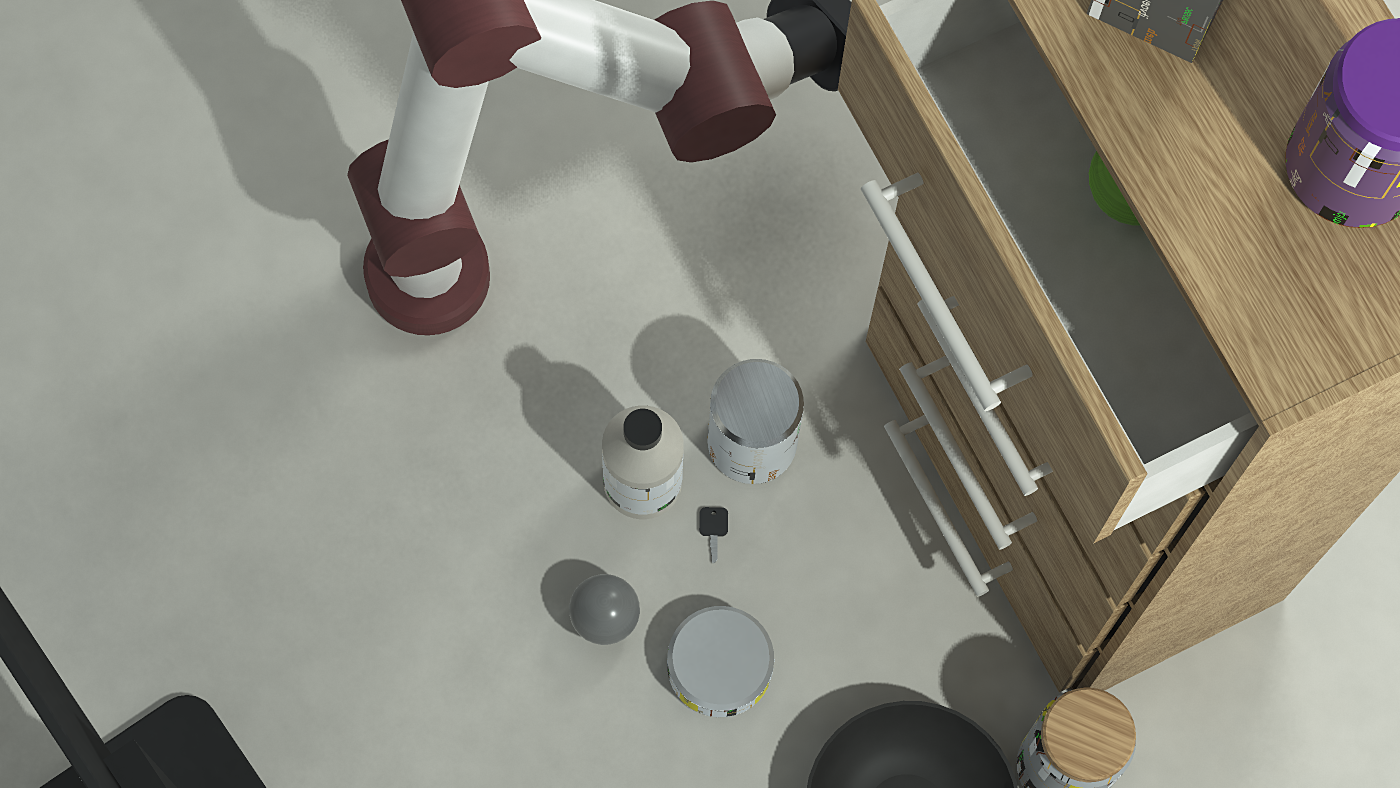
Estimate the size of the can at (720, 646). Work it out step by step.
Actual size: about 8.8 cm
Edges: (720, 606), (720, 716)
Apparent size = 716 - 606 = 110 px
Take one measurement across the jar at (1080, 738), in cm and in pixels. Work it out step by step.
Actual size: about 8.6 cm
Edges: (1024, 738), (1135, 738)
Apparent size = 1135 - 1024 = 111 px
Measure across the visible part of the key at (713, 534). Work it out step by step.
Actual size: about 4.6 cm
Edges: (713, 507), (713, 563)
Apparent size = 563 - 507 = 56 px
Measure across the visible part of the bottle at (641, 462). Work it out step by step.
Actual size: about 6.3 cm
Edges: (602, 462), (682, 462)
Apparent size = 682 - 602 = 80 px
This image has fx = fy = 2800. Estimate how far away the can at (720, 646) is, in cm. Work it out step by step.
Distance from the camera = focal length * actual size / apparent size = 2800 * 8.8 / 110 = 224.0 cm
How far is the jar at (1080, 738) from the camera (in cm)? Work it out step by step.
Distance from the camera = focal length * actual size / apparent size = 2800 * 8.6 / 111 = 216.9 cm
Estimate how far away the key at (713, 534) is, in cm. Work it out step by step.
Distance from the camera = focal length * actual size / apparent size = 2800 * 4.6 / 56 = 230.0 cm
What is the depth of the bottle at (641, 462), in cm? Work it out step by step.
Distance from the camera = focal length * actual size / apparent size = 2800 * 6.3 / 80 = 220.5 cm
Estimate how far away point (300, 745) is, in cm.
223.1
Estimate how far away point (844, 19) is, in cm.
207.6
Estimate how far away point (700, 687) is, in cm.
221.6
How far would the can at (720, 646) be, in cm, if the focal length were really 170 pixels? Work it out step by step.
Distance from the camera = focal length * actual size / apparent size = 170 * 8.8 / 110 = 13.6 cm
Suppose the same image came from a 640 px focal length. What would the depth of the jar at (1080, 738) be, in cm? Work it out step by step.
Distance from the camera = focal length * actual size / apparent size = 640 * 8.6 / 111 = 49.6 cm
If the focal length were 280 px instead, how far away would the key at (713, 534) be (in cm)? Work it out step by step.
Distance from the camera = focal length * actual size / apparent size = 280 * 4.6 / 56 = 23.0 cm
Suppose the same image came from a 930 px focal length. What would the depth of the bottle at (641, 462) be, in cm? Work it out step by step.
Distance from the camera = focal length * actual size / apparent size = 930 * 6.3 / 80 = 73.2 cm
